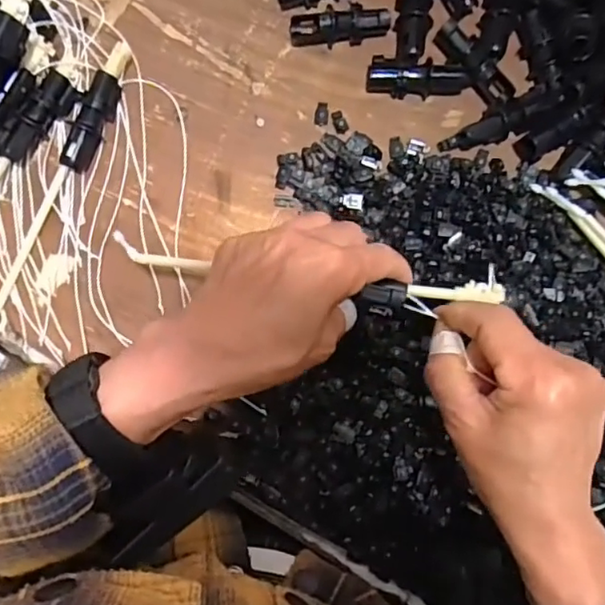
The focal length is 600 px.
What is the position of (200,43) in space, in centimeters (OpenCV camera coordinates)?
(-7.2, -18.2, 42.6)

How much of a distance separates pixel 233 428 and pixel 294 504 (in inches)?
2.45

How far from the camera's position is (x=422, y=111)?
0.425 m

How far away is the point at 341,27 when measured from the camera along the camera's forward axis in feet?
1.343

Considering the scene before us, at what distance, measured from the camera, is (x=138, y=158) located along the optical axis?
0.415 m

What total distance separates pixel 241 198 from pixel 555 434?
0.822 ft

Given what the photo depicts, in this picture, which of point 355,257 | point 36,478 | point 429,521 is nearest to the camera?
point 36,478

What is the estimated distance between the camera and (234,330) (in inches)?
10.31

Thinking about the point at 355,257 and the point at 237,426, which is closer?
the point at 355,257

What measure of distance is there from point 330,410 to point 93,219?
0.203 m

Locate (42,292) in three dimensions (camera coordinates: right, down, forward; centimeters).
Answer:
(-17.2, -0.7, 40.1)

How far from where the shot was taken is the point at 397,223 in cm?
40.2

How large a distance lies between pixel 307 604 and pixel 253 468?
0.109m

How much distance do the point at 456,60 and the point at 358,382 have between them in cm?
23.2

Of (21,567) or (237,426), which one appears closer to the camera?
(21,567)

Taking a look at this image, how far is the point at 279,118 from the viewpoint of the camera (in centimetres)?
42.2

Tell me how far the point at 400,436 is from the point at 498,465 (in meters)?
0.112

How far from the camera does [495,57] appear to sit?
41.4 centimetres

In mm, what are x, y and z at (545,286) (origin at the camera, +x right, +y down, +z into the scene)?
(154, -10, 384)

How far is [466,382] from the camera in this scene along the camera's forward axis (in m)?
0.285

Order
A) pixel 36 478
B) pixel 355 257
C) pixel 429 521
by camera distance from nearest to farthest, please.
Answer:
pixel 36 478, pixel 355 257, pixel 429 521

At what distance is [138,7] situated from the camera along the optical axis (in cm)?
42.7
